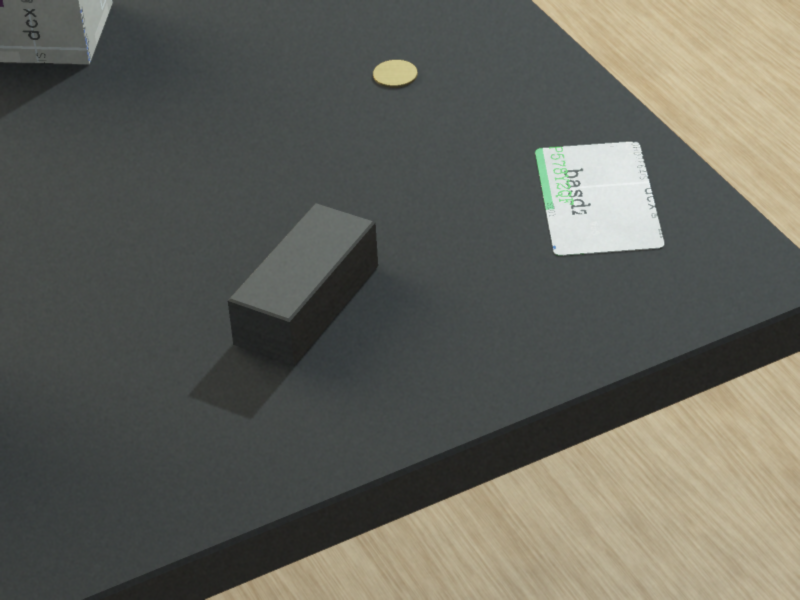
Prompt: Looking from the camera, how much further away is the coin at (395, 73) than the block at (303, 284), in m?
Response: Around 0.171 m, I think.

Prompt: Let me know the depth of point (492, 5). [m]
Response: It's roughly 1.192 m from the lens.

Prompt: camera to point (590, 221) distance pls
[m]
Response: Roughly 1.042 m.

